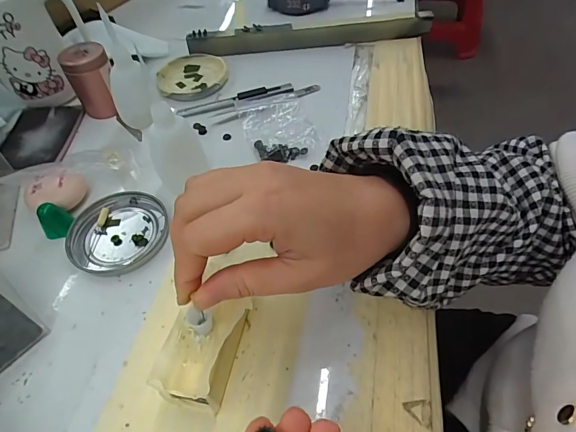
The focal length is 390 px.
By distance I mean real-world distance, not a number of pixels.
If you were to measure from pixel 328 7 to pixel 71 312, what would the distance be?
0.496m

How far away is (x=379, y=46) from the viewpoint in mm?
476

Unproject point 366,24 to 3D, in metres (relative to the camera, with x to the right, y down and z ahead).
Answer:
(0.093, -0.228, 0.466)

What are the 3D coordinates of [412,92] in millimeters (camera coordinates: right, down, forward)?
(131, -129, 410)

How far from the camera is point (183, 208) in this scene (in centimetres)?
20.6

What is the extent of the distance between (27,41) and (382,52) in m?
0.377

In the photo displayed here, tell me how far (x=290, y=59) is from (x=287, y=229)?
0.350m

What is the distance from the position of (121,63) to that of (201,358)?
283mm

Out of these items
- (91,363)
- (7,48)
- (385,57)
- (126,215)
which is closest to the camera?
(91,363)

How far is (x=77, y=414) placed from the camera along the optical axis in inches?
9.47

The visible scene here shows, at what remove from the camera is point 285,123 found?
1.300 ft

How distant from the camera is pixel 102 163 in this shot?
1.149ft

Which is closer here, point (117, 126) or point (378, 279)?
point (378, 279)

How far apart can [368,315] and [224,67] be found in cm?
33.6

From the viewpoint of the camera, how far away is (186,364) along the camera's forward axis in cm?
22.3

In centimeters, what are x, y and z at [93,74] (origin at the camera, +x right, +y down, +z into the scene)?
(-19.3, -14.1, 38.9)

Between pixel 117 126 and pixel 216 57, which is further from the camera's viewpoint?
pixel 216 57

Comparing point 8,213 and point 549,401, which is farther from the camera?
point 8,213

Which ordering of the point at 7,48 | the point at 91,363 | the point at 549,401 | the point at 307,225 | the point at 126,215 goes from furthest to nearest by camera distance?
the point at 7,48, the point at 126,215, the point at 91,363, the point at 549,401, the point at 307,225

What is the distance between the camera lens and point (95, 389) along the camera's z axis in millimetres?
249

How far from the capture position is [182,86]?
45.6 centimetres

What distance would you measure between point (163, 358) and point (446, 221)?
6.78 inches

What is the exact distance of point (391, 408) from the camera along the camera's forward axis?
23.2cm
